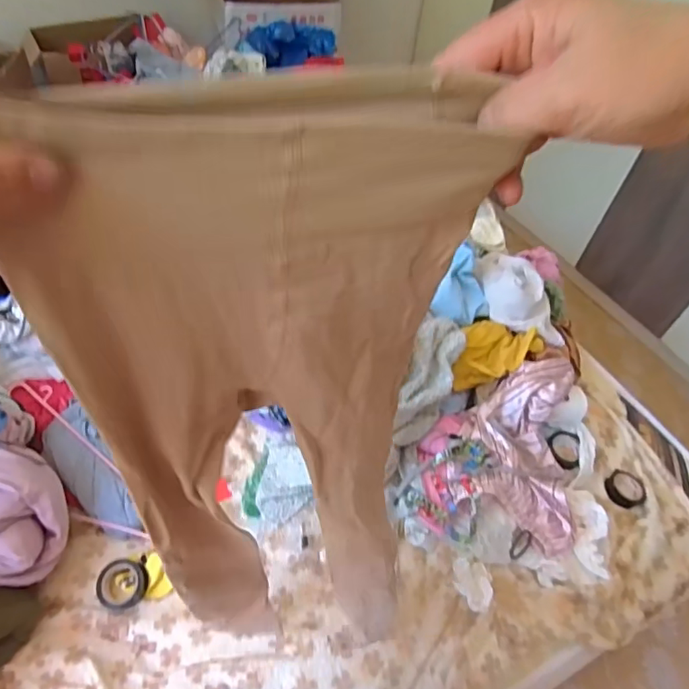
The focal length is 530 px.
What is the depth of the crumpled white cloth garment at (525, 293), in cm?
107.1
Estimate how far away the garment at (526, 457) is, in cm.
93.0
